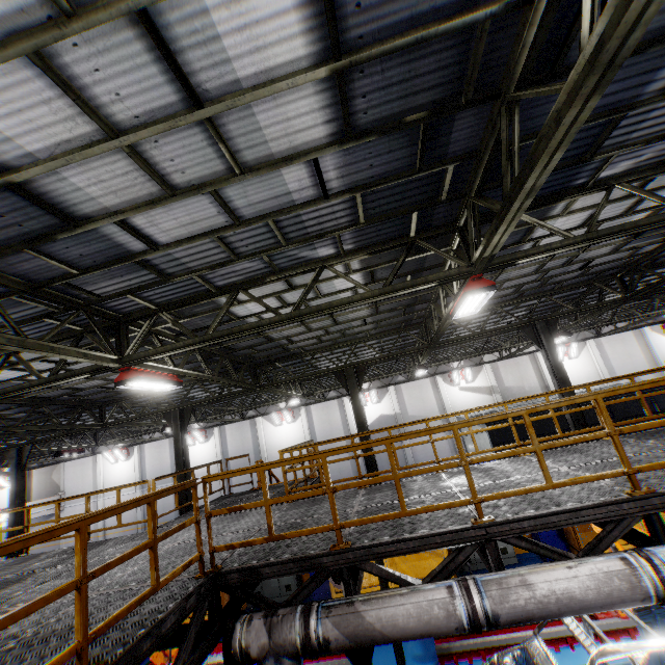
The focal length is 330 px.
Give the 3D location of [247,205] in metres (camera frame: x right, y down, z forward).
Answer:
(-1.25, -1.88, 4.91)

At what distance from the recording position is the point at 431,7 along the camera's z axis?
2.97 m

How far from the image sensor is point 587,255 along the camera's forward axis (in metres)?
10.3

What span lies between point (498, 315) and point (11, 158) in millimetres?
16715

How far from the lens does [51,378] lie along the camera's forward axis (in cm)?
736

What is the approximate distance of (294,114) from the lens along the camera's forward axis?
3.68 meters

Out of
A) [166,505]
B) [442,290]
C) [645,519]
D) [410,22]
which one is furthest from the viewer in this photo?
[166,505]

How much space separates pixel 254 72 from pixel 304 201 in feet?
6.58

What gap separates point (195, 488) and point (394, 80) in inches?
238

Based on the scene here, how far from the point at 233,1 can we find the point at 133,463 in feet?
119

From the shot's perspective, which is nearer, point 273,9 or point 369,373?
point 273,9

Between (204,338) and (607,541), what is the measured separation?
721cm

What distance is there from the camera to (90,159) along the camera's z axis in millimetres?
3670

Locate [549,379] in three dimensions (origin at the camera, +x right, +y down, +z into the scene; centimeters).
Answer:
(1706, 372, 2619)

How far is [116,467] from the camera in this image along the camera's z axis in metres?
30.8

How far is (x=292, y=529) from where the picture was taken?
20.3 feet

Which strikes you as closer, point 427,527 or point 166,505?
point 427,527

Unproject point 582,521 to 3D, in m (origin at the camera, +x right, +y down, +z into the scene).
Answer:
(3.22, 2.43, 4.28)

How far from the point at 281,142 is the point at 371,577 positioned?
12.8 m

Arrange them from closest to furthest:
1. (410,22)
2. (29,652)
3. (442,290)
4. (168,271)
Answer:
(410,22)
(29,652)
(168,271)
(442,290)

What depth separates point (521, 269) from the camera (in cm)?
1030

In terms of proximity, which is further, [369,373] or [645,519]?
[369,373]

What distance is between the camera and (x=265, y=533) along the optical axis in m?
6.33
